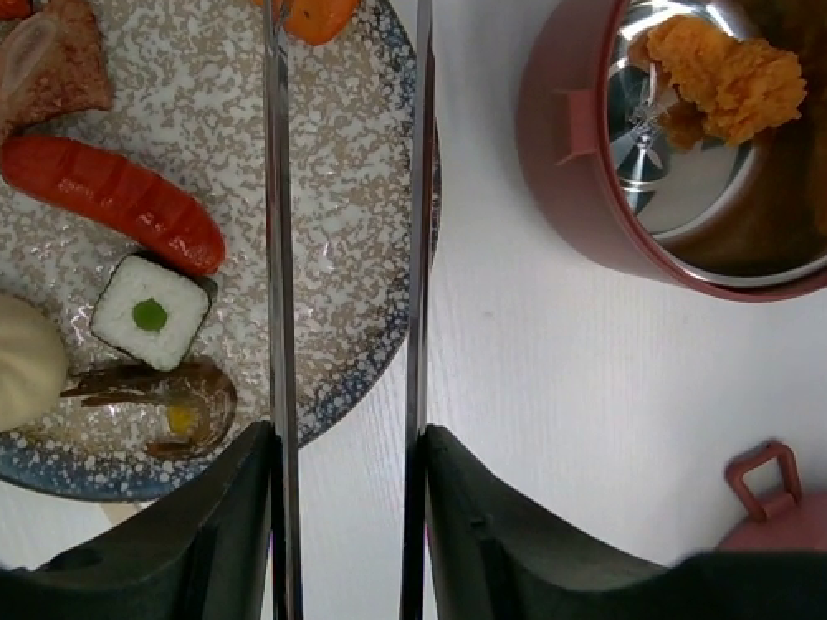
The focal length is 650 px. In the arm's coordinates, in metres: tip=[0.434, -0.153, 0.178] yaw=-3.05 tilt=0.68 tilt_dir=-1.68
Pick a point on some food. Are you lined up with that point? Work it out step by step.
Food: at (45, 71)
Where the gripper would land if it went straight down: (304, 328)
Error right in the image ≈ -0.104 m
Error up in the image ≈ 0.107 m
Image right, in the arm's axes = (cos(yaw), sin(yaw)) = (cos(-3.05), sin(-3.05)) = (-0.996, -0.091)
Image up, in the arm's axes = (-sin(yaw), cos(yaw)) = (0.091, -0.996)
Move = error right * image right + error up * image up = -0.104 * (-0.996, -0.091) + 0.107 * (0.091, -0.996) = (0.113, -0.097) m
Goal = tip + move = (0.434, -0.153) + (0.113, -0.097) = (0.547, -0.250) m
Distance to move = sqrt(0.113^2 + (-0.097)^2) = 0.149 m
Lined up (within 0.02 m)? 0.149 >= 0.02, so no
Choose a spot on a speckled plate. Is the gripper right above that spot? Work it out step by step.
Speckled plate: at (181, 27)
Where the gripper would land if it went straight down: (304, 328)
Error right in the image ≈ -0.051 m
Error up in the image ≈ 0.128 m
Image right, in the arm's axes = (cos(yaw), sin(yaw)) = (cos(-3.05), sin(-3.05)) = (-0.996, -0.091)
Image up, in the arm's axes = (-sin(yaw), cos(yaw)) = (0.091, -0.996)
Move = error right * image right + error up * image up = -0.051 * (-0.996, -0.091) + 0.128 * (0.091, -0.996) = (0.062, -0.123) m
Goal = tip + move = (0.434, -0.153) + (0.062, -0.123) = (0.496, -0.276) m
Distance to move = sqrt(0.062^2 + (-0.123)^2) = 0.138 m
Lined up (within 0.02 m)? 0.138 >= 0.02, so no
